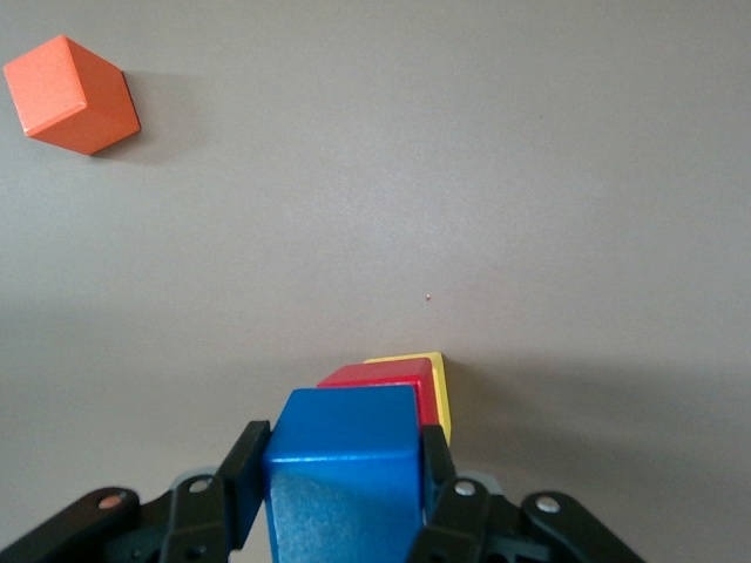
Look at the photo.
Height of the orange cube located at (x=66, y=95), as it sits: 0.049 m
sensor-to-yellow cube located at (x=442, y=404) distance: 0.266 m
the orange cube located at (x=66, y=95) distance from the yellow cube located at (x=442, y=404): 0.305 m
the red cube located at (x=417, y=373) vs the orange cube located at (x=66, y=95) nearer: the red cube
